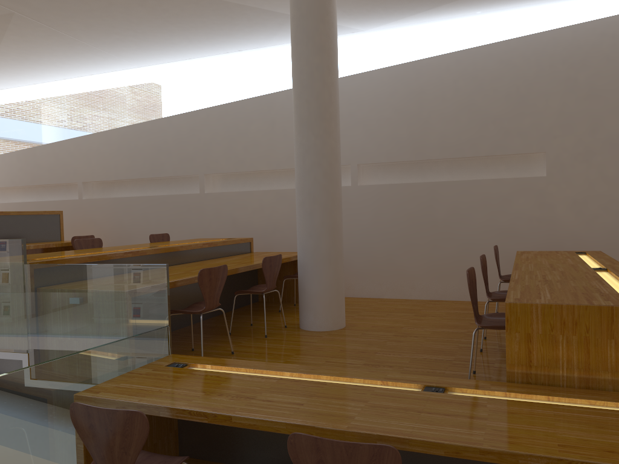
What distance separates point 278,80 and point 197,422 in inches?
196

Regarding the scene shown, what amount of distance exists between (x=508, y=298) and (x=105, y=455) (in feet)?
6.32

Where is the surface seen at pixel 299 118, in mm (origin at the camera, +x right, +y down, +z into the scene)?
(-89, -1018, 4790)

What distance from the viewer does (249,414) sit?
222 centimetres

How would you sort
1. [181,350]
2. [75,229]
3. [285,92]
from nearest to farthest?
[181,350] < [285,92] < [75,229]

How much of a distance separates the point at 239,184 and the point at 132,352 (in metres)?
4.66

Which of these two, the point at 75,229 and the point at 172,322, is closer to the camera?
the point at 172,322

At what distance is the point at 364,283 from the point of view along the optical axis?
6592 mm

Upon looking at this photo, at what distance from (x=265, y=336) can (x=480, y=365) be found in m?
1.82

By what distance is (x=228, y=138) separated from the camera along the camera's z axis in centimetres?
722

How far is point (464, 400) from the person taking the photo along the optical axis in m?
2.30

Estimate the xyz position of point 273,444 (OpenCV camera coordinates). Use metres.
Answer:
(-0.20, 1.18, 2.97)

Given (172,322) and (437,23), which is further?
(437,23)

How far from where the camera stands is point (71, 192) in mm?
8596

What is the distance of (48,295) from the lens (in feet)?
11.5

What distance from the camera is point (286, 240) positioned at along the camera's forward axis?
22.9ft

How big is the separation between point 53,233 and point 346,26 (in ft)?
15.4

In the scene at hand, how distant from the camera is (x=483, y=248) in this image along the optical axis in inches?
238

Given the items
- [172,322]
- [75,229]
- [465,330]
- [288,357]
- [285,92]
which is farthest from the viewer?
[75,229]

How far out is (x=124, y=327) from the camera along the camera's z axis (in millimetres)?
3340

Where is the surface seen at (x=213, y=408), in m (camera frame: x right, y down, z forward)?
(-0.41, 0.76, 2.30)

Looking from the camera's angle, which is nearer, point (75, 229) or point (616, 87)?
point (616, 87)

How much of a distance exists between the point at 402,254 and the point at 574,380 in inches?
157
